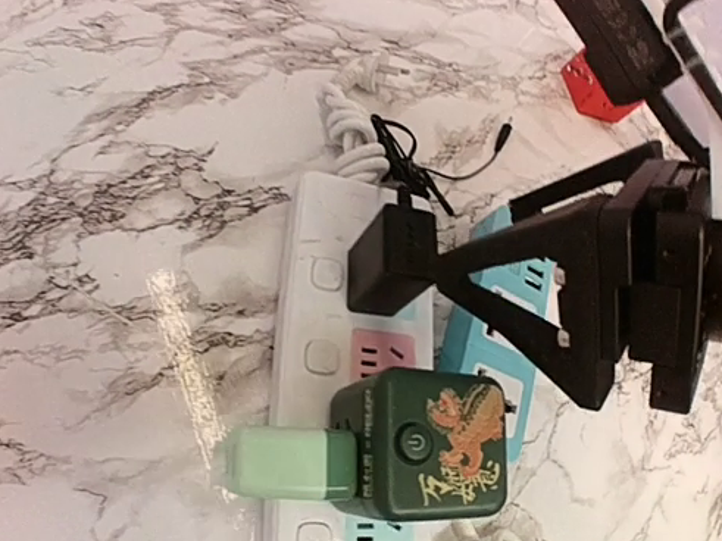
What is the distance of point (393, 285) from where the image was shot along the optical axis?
0.215 meters

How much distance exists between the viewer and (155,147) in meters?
0.271

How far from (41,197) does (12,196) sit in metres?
0.018

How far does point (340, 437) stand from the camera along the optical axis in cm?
17.3

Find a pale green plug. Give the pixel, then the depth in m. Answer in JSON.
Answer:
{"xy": [283, 463], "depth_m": 0.162}

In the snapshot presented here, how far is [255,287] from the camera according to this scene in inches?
10.32

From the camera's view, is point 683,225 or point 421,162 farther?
point 421,162

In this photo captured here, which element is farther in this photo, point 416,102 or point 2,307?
point 416,102

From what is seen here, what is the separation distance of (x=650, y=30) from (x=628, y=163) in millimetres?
80

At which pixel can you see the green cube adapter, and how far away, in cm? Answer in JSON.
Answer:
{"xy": [430, 444], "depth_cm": 16.5}

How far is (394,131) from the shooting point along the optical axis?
1.113 feet

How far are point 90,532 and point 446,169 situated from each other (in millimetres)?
311

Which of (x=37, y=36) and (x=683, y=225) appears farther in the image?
(x=37, y=36)

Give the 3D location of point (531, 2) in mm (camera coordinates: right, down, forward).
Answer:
(193, -320, 504)

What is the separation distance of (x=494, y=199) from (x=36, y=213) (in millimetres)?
300

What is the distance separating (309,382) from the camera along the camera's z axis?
22.2cm

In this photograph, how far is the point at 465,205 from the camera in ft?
1.107

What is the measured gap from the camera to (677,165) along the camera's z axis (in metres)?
0.148

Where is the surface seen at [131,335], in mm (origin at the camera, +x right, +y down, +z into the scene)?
(-115, 31, 229)
